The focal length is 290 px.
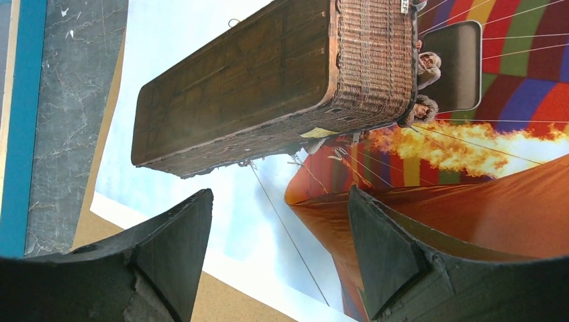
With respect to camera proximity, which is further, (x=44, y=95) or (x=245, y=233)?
(x=44, y=95)

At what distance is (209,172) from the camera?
0.620 feet

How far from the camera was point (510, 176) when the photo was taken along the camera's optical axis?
127 millimetres

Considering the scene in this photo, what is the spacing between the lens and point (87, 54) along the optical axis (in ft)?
0.822

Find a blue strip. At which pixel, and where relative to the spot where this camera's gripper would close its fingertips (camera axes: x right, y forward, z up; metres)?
(17, 134), offset (-0.242, 0.114, 0.042)

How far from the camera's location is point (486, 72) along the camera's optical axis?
0.432 feet

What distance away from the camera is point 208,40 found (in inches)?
7.70

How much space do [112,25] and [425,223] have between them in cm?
27.3

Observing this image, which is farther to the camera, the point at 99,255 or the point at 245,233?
the point at 245,233

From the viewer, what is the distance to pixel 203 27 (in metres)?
0.198

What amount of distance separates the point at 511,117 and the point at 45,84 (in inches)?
14.27

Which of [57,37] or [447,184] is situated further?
[57,37]

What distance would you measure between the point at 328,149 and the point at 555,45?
107 millimetres

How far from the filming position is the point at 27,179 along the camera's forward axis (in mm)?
274

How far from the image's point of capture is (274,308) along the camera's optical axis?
6.61 inches

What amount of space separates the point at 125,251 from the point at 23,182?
0.287 meters

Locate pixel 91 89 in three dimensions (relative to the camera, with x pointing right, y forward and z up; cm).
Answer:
(-16.4, 24.6, 6.2)

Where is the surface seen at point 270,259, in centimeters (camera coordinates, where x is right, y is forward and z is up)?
(-0.7, 17.0, -5.7)
